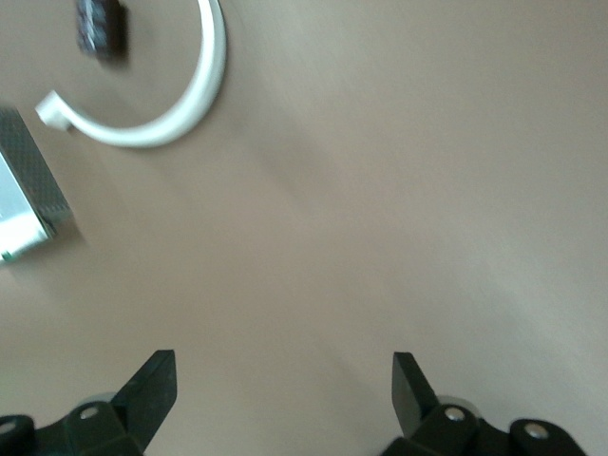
Determine the lateral and vertical displacement of the end effector required to align it with the dark brown cylindrical electrolytic capacitor at (100, 18) in the end effector's frame.
(A) left by 15.2 cm, then down by 21.8 cm
(B) left by 15.2 cm, then up by 21.8 cm
(C) right by 15.2 cm, then down by 21.8 cm
(D) right by 15.2 cm, then up by 21.8 cm
Answer: B
Where is the white curved strip at (55, 113) left-right relative to the gripper fingers, and how far?
(A) left by 20.8 cm
(B) right by 20.8 cm
Answer: A
How far must the end effector move forward until its tips are level with the white curved strip at (55, 113)?
(A) 16.6 cm
(B) 45.8 cm
(C) 10.0 cm
(D) 27.6 cm
Answer: A
If the gripper moves 7 cm in the direction it points, is it still short of the dark brown cylindrical electrolytic capacitor at (100, 18), or not?
(A) No
(B) Yes
Answer: B
